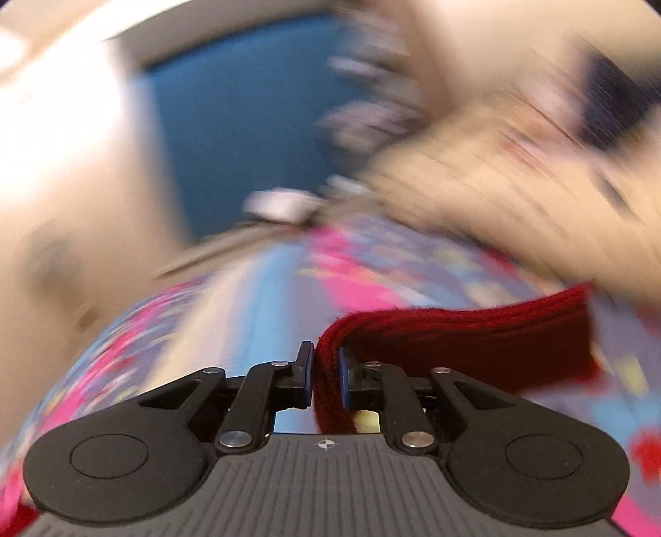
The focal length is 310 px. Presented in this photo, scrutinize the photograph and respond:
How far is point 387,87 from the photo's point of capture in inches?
78.89

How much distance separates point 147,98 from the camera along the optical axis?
1.940 meters

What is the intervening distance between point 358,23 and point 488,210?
7.456 ft

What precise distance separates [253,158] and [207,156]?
1.220 ft

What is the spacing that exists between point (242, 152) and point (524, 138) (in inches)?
79.37

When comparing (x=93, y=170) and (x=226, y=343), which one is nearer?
(x=226, y=343)

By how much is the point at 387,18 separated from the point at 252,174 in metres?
1.551

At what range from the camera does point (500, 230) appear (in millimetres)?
519

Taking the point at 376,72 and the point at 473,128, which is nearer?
the point at 473,128

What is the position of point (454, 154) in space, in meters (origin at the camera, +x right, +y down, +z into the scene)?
(0.367, -0.361, 0.801)

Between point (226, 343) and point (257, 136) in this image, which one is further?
point (257, 136)

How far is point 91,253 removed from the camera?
1.591 meters

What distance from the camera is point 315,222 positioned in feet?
5.754

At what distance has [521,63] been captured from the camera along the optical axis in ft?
3.329

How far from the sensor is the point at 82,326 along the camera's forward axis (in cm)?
157.8

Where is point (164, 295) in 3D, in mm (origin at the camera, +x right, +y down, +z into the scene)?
(-697, 73, 1191)

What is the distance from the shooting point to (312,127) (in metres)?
2.199

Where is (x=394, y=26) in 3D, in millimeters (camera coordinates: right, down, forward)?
(440, -1677, 1521)

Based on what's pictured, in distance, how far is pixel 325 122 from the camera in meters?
2.200

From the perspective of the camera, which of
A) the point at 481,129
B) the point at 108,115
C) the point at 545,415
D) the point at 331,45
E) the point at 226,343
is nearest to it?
the point at 545,415

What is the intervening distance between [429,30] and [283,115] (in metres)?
1.278

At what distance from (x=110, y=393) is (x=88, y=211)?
165.5 centimetres

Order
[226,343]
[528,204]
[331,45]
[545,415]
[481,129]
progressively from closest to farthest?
[545,415] → [528,204] → [226,343] → [481,129] → [331,45]
